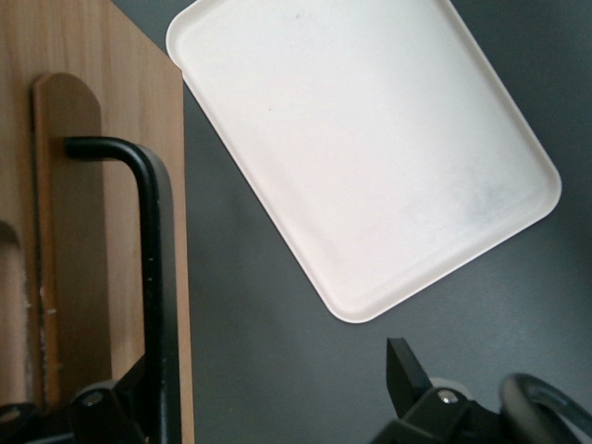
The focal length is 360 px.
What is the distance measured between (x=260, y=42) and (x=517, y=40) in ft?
0.856

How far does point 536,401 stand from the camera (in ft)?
0.308

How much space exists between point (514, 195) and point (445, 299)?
12.8 centimetres

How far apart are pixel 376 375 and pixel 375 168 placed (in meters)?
0.224

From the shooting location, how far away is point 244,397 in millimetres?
402

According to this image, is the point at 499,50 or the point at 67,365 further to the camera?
the point at 499,50

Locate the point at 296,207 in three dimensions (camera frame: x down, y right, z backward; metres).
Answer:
(-0.016, -0.004, -0.382)

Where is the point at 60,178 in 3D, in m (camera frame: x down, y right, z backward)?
(-0.015, -0.083, -0.122)

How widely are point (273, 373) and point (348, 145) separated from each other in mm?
263

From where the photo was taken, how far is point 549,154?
35.8 centimetres

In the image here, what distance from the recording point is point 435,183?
369 millimetres

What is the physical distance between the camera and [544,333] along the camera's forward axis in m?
0.370

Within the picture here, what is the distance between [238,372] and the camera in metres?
0.401

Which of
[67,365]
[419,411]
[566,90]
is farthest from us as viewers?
[566,90]

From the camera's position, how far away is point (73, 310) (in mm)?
123

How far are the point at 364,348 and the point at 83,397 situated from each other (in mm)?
328

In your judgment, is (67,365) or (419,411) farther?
(67,365)

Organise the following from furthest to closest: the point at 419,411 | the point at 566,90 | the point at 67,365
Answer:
the point at 566,90, the point at 67,365, the point at 419,411

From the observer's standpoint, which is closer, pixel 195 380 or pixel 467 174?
pixel 467 174

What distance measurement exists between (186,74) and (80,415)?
1.196 ft

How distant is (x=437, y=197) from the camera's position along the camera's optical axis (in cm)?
37.0

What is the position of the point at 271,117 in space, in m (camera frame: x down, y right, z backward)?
(-0.112, -0.031, -0.378)

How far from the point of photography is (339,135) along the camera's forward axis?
0.374 metres
